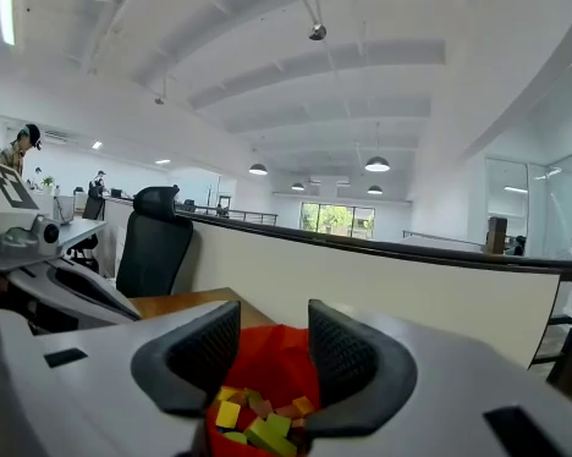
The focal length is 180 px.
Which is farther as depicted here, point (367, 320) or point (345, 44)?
point (345, 44)

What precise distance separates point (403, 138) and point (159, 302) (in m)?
5.437

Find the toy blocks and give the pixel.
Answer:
[259, 424]

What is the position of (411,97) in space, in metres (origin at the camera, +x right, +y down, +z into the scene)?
(2.490, -2.470, 2.689)

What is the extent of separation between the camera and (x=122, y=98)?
94.38 inches

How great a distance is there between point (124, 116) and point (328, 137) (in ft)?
16.107

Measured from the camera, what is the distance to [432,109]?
2737 millimetres

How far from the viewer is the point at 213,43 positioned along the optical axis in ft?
6.286

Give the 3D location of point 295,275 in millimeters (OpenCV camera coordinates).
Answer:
(32, 163, 635)

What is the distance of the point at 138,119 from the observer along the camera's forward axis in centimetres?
286.1

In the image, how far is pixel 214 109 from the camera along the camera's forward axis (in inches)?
147.23

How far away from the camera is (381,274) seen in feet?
1.705

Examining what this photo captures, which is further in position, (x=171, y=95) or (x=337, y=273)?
(x=171, y=95)

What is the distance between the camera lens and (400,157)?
4606mm

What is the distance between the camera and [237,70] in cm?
258.9

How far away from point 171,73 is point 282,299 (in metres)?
4.221

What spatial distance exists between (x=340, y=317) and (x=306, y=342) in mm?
173
